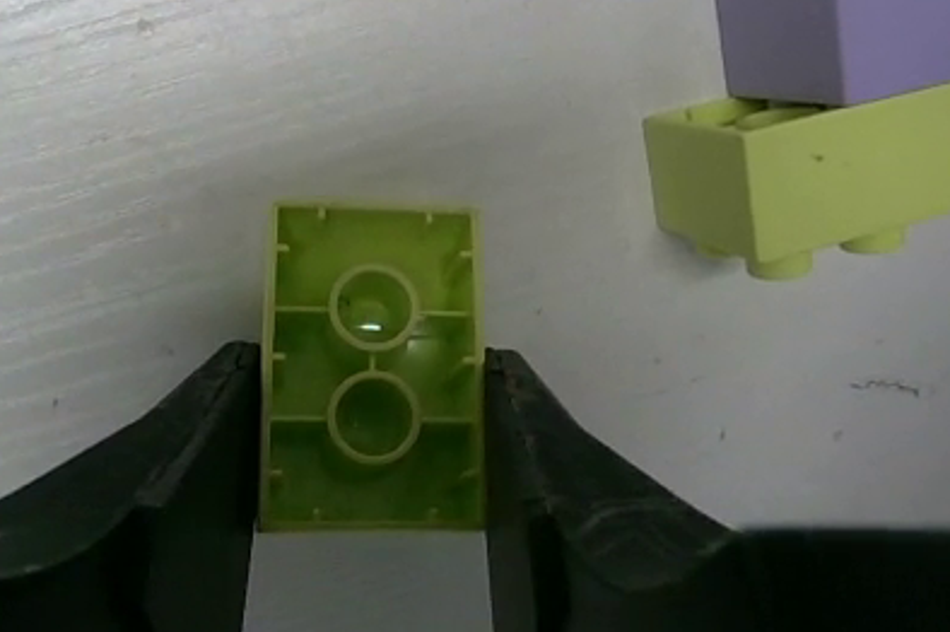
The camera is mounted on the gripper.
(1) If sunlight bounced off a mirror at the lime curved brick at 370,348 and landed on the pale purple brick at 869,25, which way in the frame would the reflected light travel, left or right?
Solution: right
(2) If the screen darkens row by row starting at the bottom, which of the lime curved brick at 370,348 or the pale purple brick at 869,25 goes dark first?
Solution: the lime curved brick
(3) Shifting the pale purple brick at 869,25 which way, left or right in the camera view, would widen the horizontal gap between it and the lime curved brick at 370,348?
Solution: right
